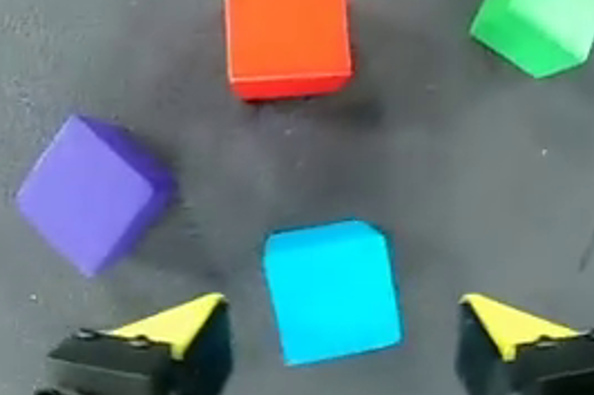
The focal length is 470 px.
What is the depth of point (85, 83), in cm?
13.0
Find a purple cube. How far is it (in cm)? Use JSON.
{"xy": [94, 193], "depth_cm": 10.0}
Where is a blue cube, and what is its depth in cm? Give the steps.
Pixel: (329, 271)
Edges: (272, 301), (393, 280)
Size in the image = sqrt((393 - 272)**2 + (301 - 280)**2) = 123 px
Physical size ~ 3.0 cm
Distance from the camera = focal length * physical size / size in the image = 470 * 3.0 / 123 = 11.5 cm
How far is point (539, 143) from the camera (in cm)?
15.2
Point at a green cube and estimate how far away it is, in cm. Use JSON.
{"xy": [541, 10], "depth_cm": 12.5}
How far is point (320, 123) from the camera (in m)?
0.141
